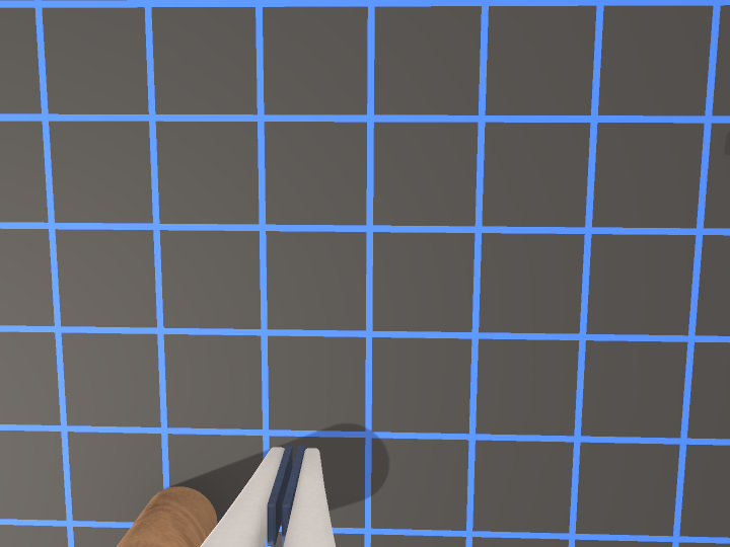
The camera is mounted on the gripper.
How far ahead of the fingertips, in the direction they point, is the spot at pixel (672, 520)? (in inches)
4.6 inches
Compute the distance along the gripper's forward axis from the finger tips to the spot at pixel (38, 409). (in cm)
12.3 centimeters
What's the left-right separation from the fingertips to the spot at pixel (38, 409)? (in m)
0.110 meters to the left
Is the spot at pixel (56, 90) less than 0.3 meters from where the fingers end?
Yep
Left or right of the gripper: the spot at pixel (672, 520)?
Right
